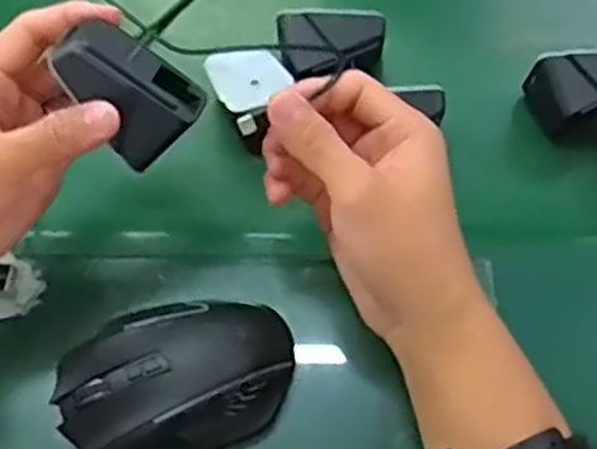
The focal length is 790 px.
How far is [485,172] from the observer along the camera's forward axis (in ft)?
1.69

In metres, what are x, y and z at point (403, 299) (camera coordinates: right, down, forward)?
(0.048, 0.034, 0.360)

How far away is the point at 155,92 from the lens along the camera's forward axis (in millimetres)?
368

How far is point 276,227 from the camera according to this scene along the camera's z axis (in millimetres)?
487

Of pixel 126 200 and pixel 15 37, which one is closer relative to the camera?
pixel 15 37

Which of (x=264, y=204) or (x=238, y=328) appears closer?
(x=238, y=328)

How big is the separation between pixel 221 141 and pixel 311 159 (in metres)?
0.14

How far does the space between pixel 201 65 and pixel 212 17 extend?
0.07m

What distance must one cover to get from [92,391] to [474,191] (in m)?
0.27

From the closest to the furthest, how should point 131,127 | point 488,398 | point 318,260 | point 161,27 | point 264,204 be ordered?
point 488,398 < point 131,127 < point 318,260 < point 264,204 < point 161,27

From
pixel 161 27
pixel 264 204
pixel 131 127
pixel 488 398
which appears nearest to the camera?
pixel 488 398

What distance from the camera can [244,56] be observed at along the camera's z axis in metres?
0.51

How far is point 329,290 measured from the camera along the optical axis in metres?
0.44

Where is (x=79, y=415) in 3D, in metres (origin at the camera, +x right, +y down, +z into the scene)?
(-0.105, 0.091, 0.383)

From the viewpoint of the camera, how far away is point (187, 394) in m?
0.38

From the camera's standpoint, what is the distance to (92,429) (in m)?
0.38

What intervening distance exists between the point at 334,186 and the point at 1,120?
0.16 m

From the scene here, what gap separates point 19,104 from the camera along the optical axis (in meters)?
0.39

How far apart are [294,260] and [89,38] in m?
0.16

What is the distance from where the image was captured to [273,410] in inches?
15.70

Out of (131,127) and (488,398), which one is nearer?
(488,398)

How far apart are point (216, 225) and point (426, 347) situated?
18.0 cm

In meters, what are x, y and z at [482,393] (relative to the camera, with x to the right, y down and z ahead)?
(0.080, 0.074, 0.339)
